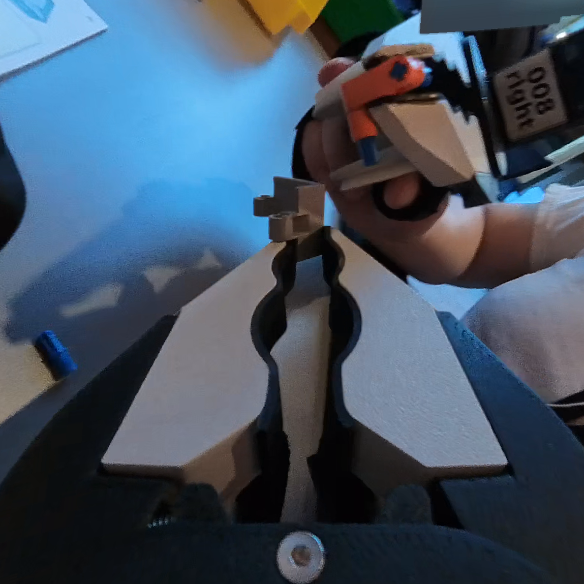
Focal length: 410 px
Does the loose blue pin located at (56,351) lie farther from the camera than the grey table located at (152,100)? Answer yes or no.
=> no
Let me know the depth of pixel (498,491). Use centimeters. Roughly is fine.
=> 6 cm
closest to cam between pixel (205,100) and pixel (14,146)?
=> pixel (14,146)
